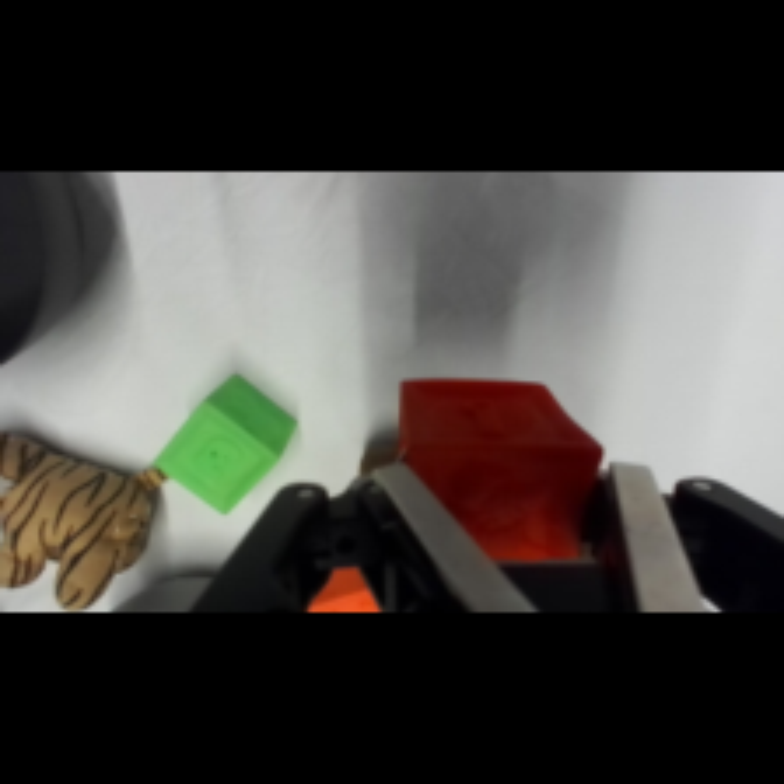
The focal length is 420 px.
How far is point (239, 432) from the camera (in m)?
0.244
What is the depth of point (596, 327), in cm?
26.4
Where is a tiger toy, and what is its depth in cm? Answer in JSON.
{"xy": [92, 519], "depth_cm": 26.5}
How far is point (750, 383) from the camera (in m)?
0.273
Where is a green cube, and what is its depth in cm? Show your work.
Position in the image: (239, 435)
Opposite edges: (193, 487), (267, 399)
Apparent span = sqrt((267 - 193)**2 + (487 - 399)**2) = 115 px
Real span ~ 6.9 cm
Depth = focal length * real span / apparent span = 420 * 6.9 / 115 = 25.2 cm
